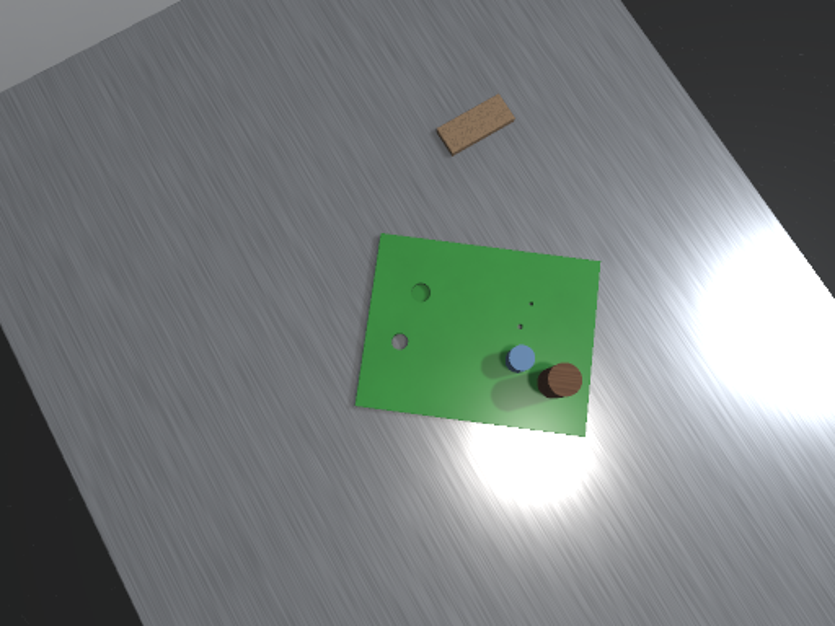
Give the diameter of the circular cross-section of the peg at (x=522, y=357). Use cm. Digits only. 2
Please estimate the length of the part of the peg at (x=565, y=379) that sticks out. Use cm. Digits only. 5
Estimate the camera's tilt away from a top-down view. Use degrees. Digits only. 10
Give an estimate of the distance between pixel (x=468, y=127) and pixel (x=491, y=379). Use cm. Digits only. 25
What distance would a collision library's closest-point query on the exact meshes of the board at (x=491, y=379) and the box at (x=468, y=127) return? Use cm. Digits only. 9
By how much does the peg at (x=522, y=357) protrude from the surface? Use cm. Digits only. 3
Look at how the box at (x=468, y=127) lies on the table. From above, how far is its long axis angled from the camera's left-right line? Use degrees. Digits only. 31
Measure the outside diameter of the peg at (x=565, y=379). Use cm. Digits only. 3
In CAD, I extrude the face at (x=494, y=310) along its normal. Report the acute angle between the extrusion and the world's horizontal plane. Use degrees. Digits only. 90
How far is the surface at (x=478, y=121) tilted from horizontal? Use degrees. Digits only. 0
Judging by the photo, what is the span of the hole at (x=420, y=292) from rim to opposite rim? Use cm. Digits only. 2
